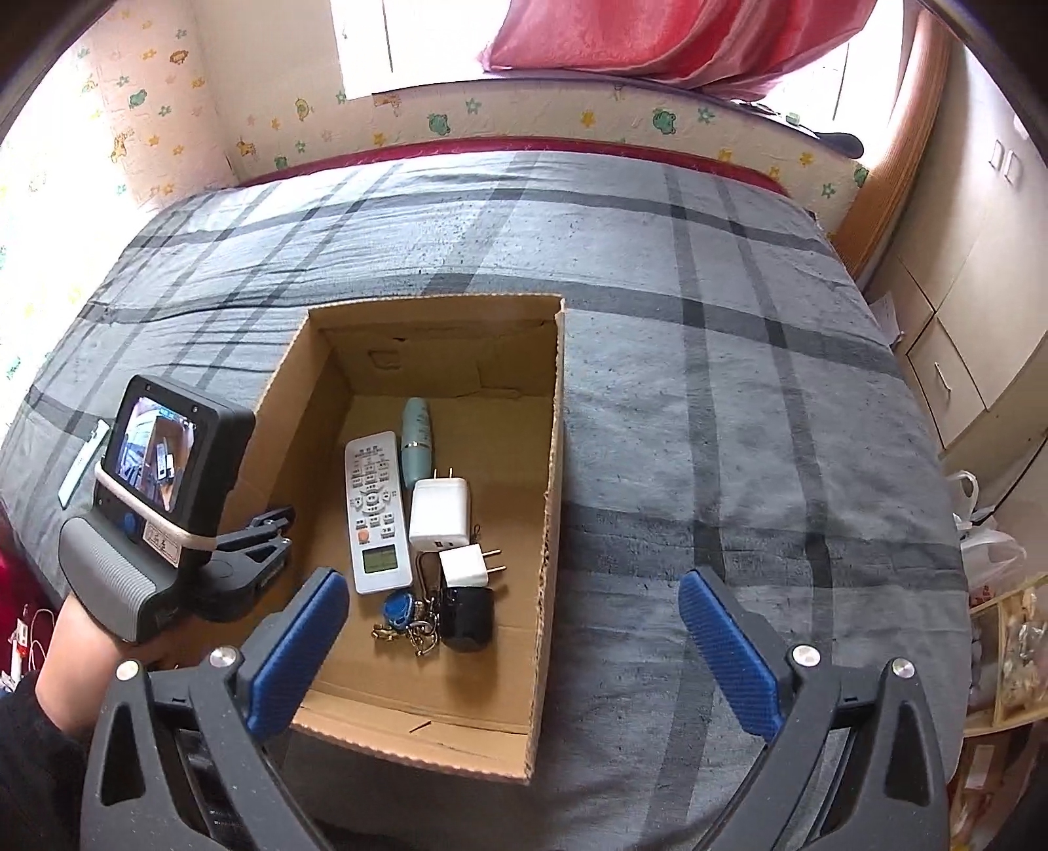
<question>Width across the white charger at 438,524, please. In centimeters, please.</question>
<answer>roughly 4.4 cm</answer>
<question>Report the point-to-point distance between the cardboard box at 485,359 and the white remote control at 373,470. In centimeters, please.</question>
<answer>roughly 13.4 cm</answer>
